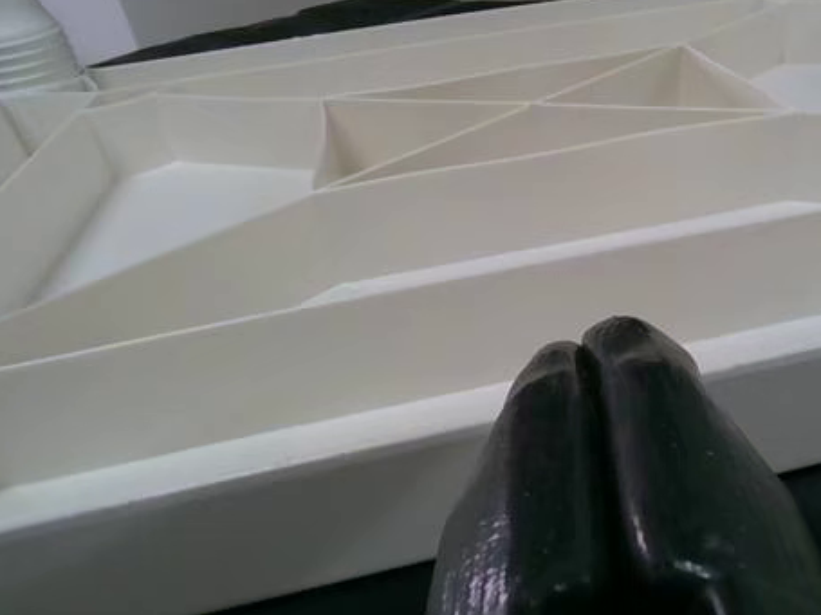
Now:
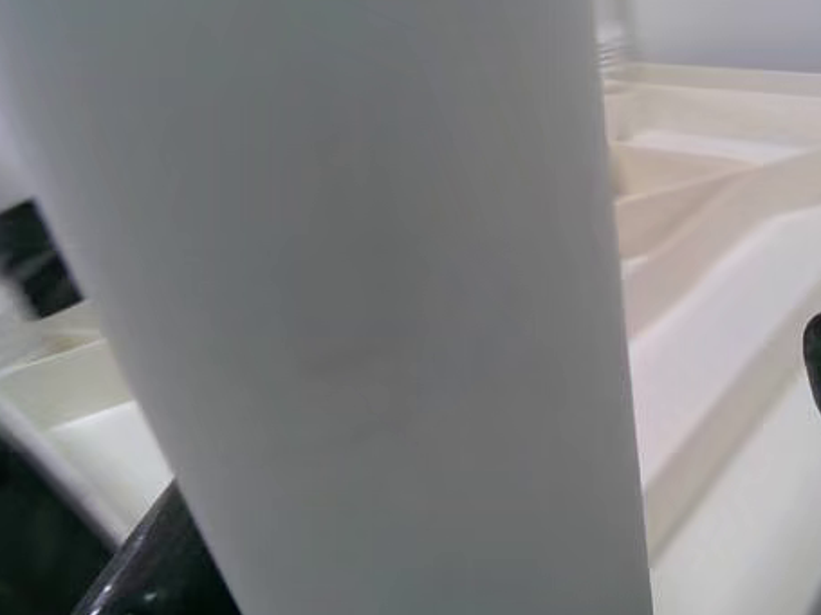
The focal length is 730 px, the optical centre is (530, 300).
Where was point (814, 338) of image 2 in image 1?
on the gripper
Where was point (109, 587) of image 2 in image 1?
on the gripper
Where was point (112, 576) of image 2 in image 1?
on the gripper
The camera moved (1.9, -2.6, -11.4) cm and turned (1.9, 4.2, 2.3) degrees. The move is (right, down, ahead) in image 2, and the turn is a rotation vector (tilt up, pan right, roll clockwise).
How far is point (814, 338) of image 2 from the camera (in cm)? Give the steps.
Same point in image 1: it moves with the camera, so can't triangulate
Estimated depth ≈ 9.8 cm
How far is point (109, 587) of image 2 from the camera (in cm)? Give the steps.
Same point in image 1: it moves with the camera, so can't triangulate
Estimated depth ≈ 6.1 cm
